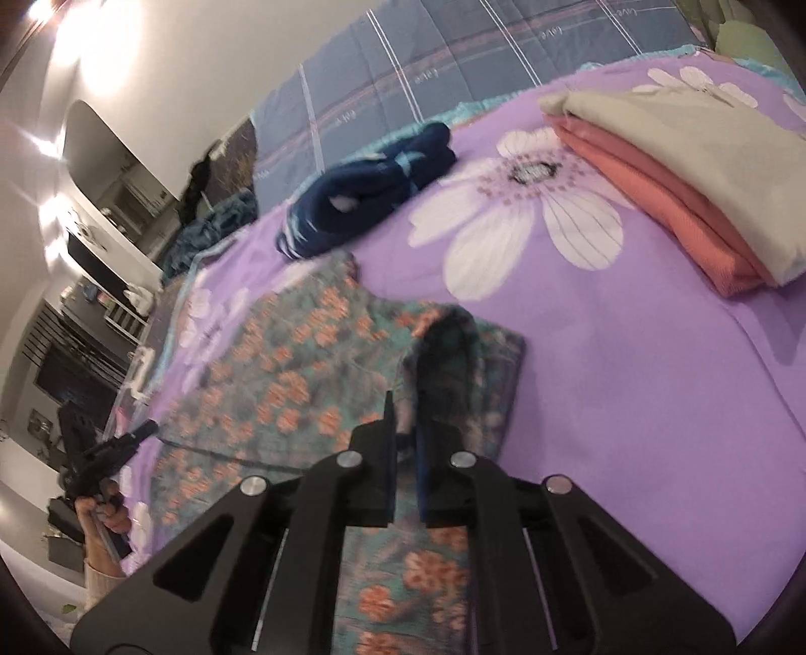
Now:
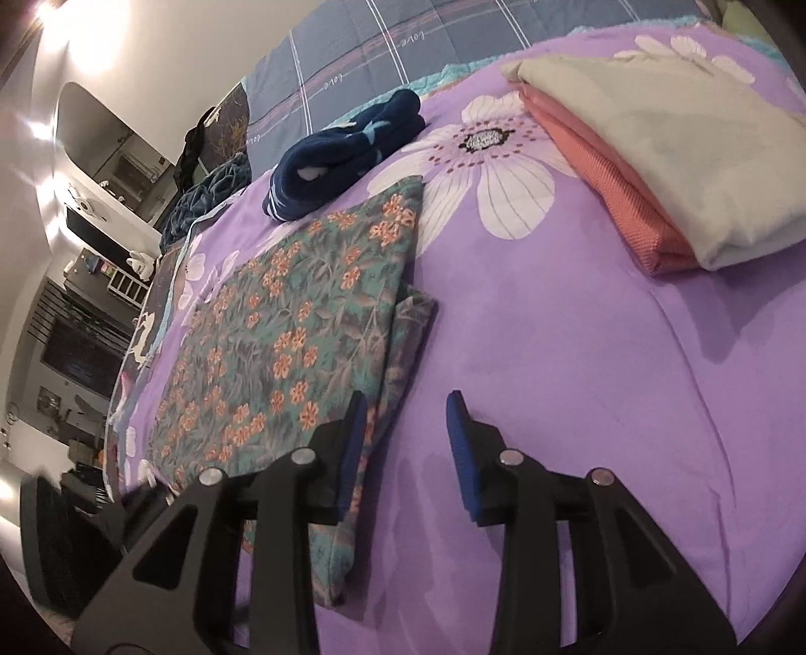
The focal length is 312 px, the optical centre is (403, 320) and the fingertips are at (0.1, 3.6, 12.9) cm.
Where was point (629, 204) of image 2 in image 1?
[699, 232]
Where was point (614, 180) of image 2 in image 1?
[681, 210]
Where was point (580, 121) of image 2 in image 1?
[644, 154]
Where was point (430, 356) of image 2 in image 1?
[526, 397]
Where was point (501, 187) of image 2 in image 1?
[570, 218]
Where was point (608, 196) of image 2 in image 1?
[676, 226]
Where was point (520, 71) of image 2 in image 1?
[567, 104]
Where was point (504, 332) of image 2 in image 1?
[606, 364]
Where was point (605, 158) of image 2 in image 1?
[668, 190]
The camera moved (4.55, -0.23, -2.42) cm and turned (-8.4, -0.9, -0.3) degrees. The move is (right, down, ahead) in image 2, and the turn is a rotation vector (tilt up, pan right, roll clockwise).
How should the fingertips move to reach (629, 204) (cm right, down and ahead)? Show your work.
Match in image 1: (699, 232)
Lens distortion: too large to triangulate
Depth by eye ~ 11.3 cm
Right of the camera ~ 10.9 cm
Down from the camera ~ -5.6 cm
Offset = (right, down, depth) - fingertips = (10.9, -5.6, 11.3) - (0.1, 3.6, 12.9) = (10.8, -9.2, -1.6) cm
Would the fingertips close on that exact spot? no
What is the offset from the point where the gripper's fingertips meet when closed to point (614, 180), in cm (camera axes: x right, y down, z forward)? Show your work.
Match in image 1: (681, 210)
Lens distortion: too large to triangulate
Depth by eye ~ 12.2 cm
Right of the camera ~ 11.0 cm
Down from the camera ~ -7.3 cm
Offset = (right, down, depth) - fingertips = (11.0, -7.3, 12.2) - (0.1, 3.6, 12.9) = (10.9, -10.9, -0.7) cm
Would the fingertips close on that exact spot? no
